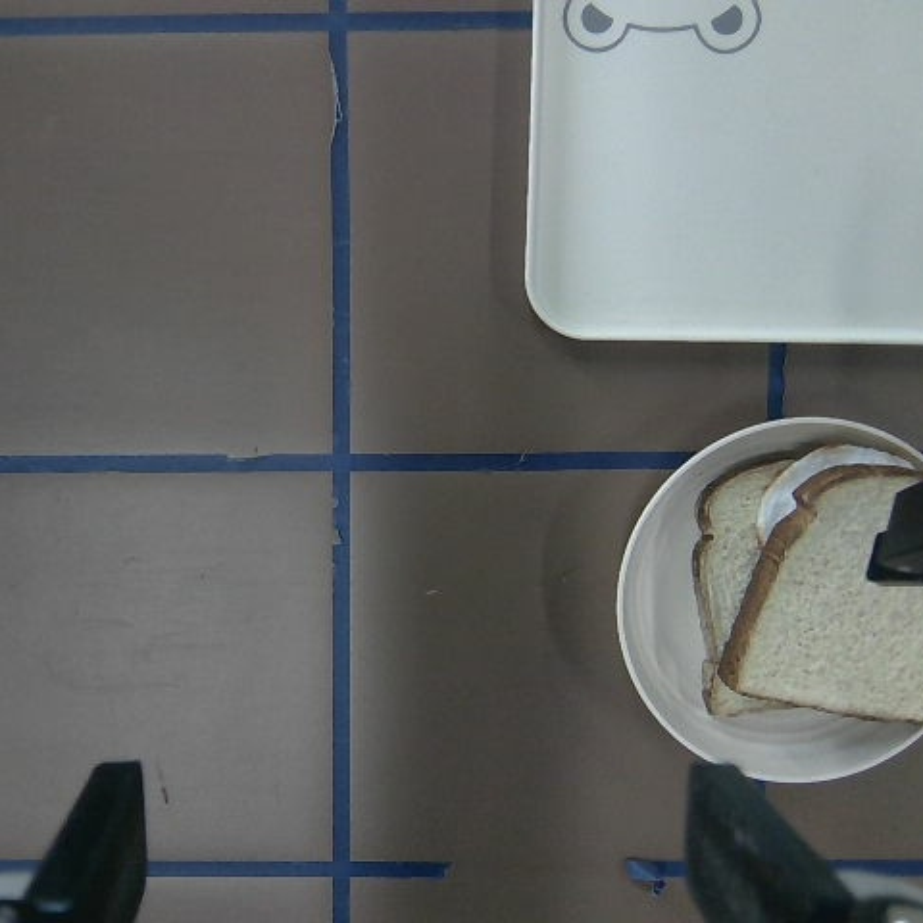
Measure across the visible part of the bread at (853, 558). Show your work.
Physical size ≈ 13.3 cm
Endpoints: (822, 708), (872, 467)
Size in the image = sqrt((872 - 822)^2 + (708 - 467)^2) = 246 px
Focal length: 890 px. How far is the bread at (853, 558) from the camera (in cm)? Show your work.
Depth = focal length * physical size / size in the image = 890 * 13.3 / 246 = 48.1 cm
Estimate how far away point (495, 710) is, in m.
0.508
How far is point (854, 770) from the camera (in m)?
0.486
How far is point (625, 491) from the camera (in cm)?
49.8
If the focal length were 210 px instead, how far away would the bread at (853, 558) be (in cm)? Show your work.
Depth = focal length * physical size / size in the image = 210 * 13.3 / 246 = 11.4 cm
